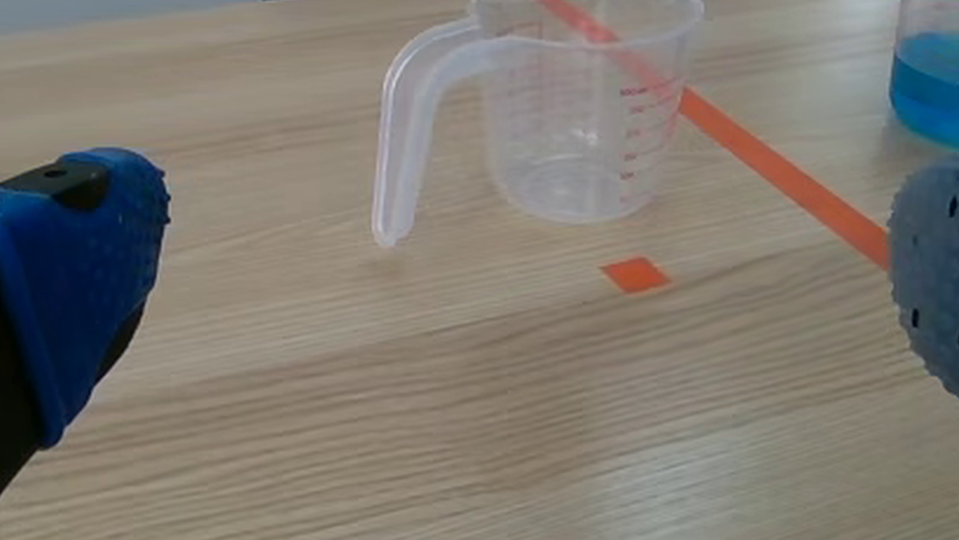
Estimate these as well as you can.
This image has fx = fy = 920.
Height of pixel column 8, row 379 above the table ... 15.2cm
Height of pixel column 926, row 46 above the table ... 4.7cm
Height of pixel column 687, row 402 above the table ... 0.0cm
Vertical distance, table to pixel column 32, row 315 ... 15.7cm
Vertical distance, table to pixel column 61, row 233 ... 16.2cm
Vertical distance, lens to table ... 21.1cm
